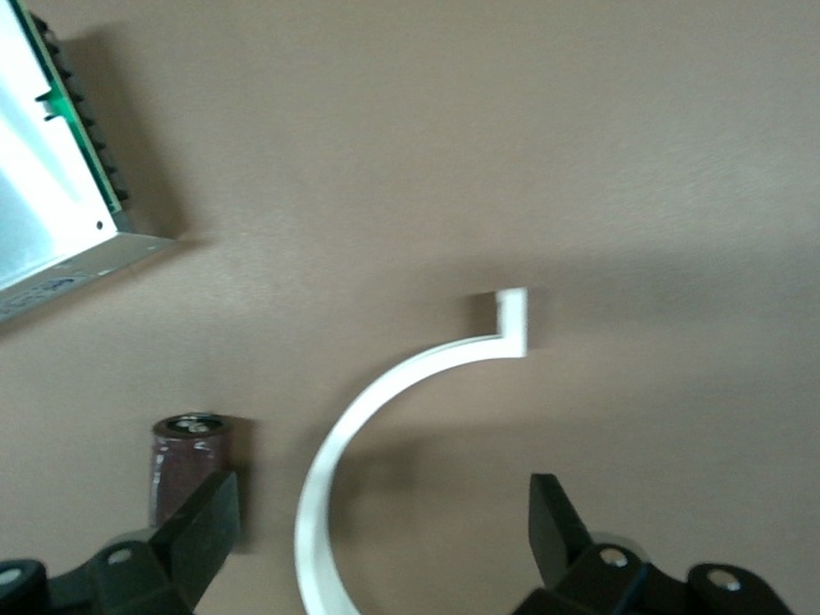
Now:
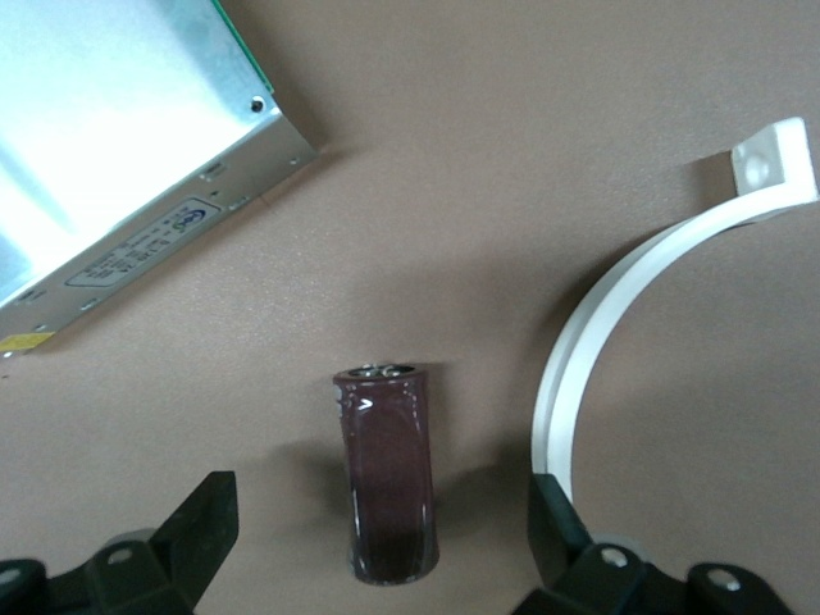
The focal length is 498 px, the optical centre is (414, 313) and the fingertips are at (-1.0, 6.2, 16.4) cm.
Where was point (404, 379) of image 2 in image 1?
[205, 438]
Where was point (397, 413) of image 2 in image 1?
[194, 462]
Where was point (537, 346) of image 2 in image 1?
[326, 415]
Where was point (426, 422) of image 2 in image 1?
[225, 464]
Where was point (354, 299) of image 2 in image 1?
[192, 359]
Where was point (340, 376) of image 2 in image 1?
[159, 425]
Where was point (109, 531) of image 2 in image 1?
out of view
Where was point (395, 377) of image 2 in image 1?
[200, 434]
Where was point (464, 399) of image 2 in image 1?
[267, 449]
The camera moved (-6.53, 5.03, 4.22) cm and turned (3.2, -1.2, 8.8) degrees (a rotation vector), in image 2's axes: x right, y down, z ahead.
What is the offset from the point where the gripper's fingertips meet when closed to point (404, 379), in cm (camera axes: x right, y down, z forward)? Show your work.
Match in image 1: (205, 438)
Lens distortion: small
Without the rotation = (205, 438) rotated by (-3.2, 1.2, -8.8) degrees = (237, 497)
Disparity in x = 237 − 404 = -167 px
Pixels from centre = 237 − 414 = -177 px
Depth = (focal length × move right − pixels from centre × move ahead) ÷ disparity = (498 × (-6.53) − (-177) × 4.22) ÷ (-167) = (-3251.94 − (-746.94)) ÷ (-167) = -2505 ÷ (-167) = 15.0 cm
Right of the camera = (x − centre x) × depth ÷ focal length = (404 − 414) × 15.0 ÷ 498 = -0.3 cm
Down from the camera = (y − centre y) × depth ÷ focal length = (379 − 313) × 15.0 ÷ 498 = 2.0 cm
Offset = (right, down, depth) − fingertips = (-0.3, 2.0, 15.0) − (-1.0, 6.2, 16.4) = (0.7, -4.2, -1.4) cm
Would closing now pinch that exact spot? no
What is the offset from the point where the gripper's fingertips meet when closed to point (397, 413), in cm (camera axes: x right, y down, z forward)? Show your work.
Match in image 1: (194, 462)
Lens distortion: small
Without the rotation = (194, 462) rotated by (-3.2, 1.2, -8.8) degrees = (230, 523)
Disparity in x = 230 − 397 = -167 px
Pixels from centre = 230 − 414 = -184 px
Depth = (focal length × move right − pixels from centre × move ahead) ÷ disparity = (498 × (-6.53) − (-184) × 4.22) ÷ (-167) = (-3251.94 − (-776.48)) ÷ (-167) = -2475.46 ÷ (-167) = 14.8 cm
Right of the camera = (x − centre x) × depth ÷ focal length = (397 − 414) × 14.8 ÷ 498 = -0.5 cm
Down from the camera = (y − centre y) × depth ÷ focal length = (413 − 313) × 14.8 ÷ 498 = 3.0 cm
Offset = (right, down, depth) − fingertips = (-0.5, 3.0, 14.8) − (-1.0, 6.2, 16.4) = (0.5, -3.2, -1.6) cm
Would closing now pinch that exact spot? no
